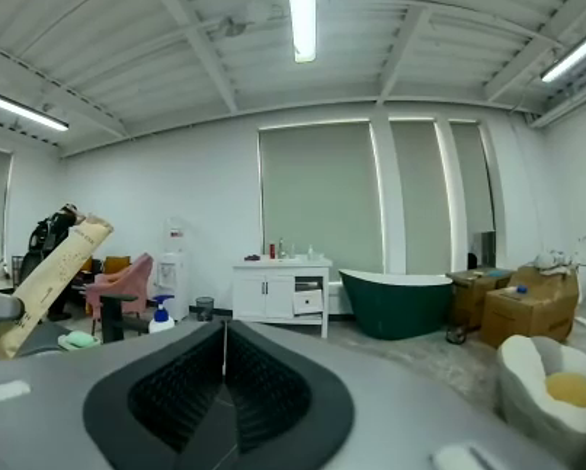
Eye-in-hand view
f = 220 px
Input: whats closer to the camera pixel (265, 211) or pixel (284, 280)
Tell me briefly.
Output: Pixel (284, 280) is the nearer one.
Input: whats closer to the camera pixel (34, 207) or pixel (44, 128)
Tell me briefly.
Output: Pixel (44, 128) is the nearer one.
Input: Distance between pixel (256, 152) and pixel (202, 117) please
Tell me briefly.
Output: Looks like 0.86 m.
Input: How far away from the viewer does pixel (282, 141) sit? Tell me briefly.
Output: 2.74 m from the camera.
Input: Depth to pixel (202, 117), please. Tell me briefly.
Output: It's 2.45 m away.
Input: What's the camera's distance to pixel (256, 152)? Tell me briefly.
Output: 2.69 m.
